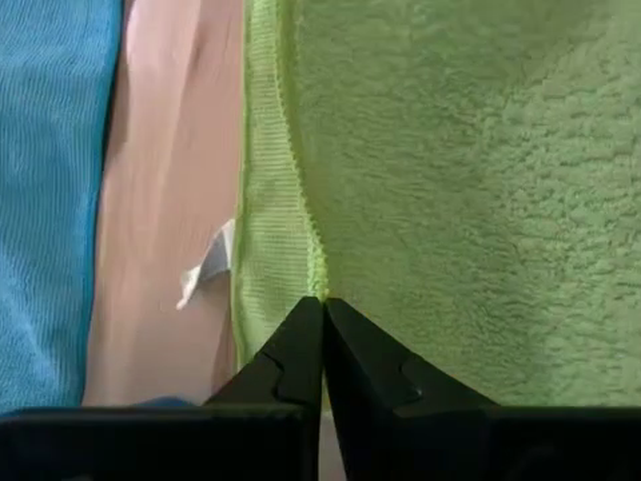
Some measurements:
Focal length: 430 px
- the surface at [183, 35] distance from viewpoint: 17.8 cm
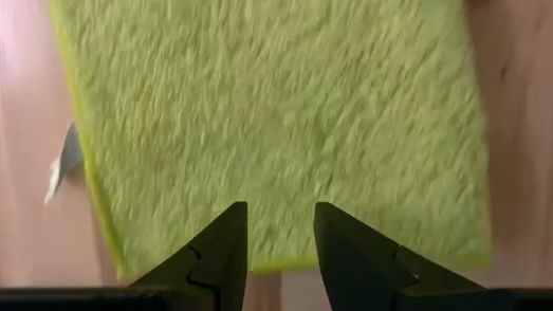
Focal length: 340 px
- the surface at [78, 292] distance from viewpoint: 3.4 cm
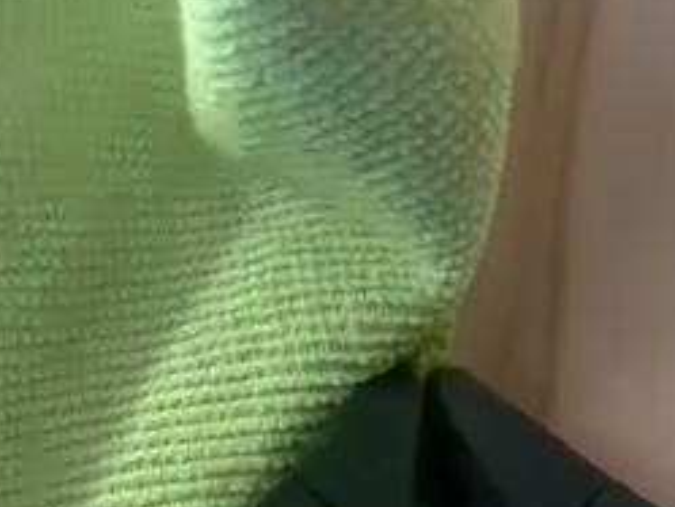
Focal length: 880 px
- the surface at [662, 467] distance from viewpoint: 9.1 cm
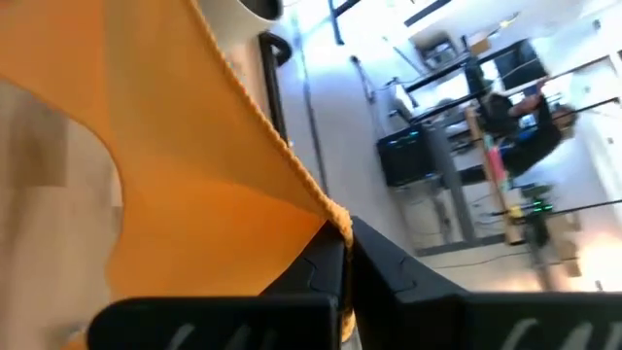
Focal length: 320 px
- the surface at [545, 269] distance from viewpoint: 302.4 cm
